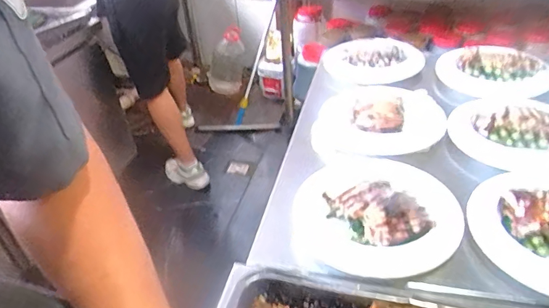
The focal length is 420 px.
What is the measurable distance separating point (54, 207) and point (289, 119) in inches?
96.41

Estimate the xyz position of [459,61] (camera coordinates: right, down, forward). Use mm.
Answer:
(499, -251, 1146)

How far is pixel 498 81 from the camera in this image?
3.365 feet

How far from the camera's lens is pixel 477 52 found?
1.122 meters

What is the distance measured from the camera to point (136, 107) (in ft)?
7.693

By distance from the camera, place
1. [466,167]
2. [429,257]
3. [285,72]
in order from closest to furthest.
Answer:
1. [429,257]
2. [466,167]
3. [285,72]

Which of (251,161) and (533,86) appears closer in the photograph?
(533,86)

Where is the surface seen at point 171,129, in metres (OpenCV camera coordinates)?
(-0.505, -0.122, 2.072)

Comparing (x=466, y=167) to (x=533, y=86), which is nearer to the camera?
(x=466, y=167)

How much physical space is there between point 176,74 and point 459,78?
1.778 metres

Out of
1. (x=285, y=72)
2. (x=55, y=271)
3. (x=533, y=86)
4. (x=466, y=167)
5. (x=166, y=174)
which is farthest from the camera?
(x=285, y=72)

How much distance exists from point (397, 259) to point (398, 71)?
0.646m

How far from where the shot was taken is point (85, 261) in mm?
323

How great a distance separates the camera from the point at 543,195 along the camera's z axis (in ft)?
2.005

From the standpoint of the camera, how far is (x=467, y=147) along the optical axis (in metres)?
0.822

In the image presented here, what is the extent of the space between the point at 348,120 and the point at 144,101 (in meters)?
1.708

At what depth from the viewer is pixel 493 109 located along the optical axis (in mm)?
860

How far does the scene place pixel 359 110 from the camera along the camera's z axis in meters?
0.888

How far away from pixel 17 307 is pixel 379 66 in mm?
1003

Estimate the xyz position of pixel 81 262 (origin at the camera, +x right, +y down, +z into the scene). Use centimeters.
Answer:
(-14.7, 8.3, 32.3)

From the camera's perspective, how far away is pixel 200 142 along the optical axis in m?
2.481

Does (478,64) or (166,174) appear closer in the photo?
(478,64)

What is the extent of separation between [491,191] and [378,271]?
25.7 cm
